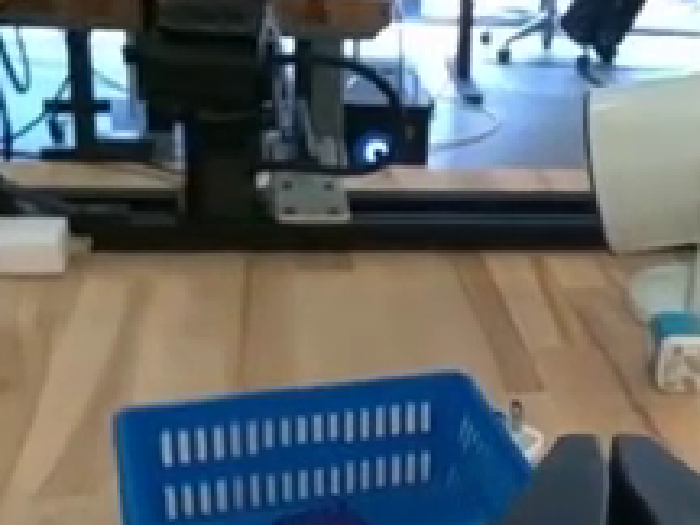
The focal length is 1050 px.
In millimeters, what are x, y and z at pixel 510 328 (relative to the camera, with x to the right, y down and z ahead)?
(100, 41, 649)

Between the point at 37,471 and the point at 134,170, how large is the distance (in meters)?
0.374

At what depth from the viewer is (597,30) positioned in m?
3.984

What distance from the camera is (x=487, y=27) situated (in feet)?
13.444

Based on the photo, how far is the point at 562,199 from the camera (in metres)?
0.808

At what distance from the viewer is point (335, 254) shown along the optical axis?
75.2 cm

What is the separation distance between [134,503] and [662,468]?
0.341m

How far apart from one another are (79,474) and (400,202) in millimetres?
357

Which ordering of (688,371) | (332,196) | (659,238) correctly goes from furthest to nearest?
(332,196) → (659,238) → (688,371)

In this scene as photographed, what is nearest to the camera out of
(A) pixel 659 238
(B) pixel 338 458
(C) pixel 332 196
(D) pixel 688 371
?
(B) pixel 338 458

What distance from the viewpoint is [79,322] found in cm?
65.0

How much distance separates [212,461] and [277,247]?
305 mm

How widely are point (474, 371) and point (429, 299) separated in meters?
0.096

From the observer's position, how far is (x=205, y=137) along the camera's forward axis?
2.393 ft

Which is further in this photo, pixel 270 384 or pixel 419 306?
pixel 419 306

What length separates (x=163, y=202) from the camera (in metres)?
0.782

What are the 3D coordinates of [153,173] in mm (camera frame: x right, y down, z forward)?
(-143, -66, 834)

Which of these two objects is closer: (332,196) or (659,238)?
(659,238)

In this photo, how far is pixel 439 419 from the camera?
48.0 cm

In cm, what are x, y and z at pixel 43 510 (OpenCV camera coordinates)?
(-13.1, 10.8, 48.1)

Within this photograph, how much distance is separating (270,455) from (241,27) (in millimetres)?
323

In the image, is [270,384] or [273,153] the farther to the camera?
[273,153]

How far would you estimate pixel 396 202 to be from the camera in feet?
2.595
